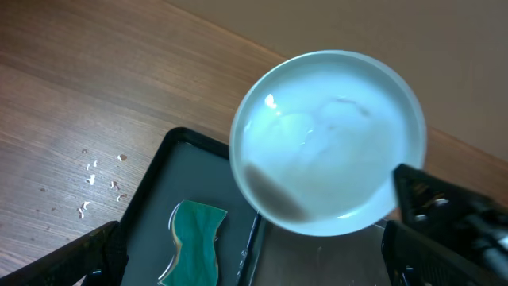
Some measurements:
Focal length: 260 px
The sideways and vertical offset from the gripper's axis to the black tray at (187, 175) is 10.5 centimeters to the left and 15.2 centimeters down.
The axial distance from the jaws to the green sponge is 20.9 centimeters.
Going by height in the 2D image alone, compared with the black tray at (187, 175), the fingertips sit lower.
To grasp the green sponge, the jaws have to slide left.
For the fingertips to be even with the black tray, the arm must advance 27.2 centimeters.
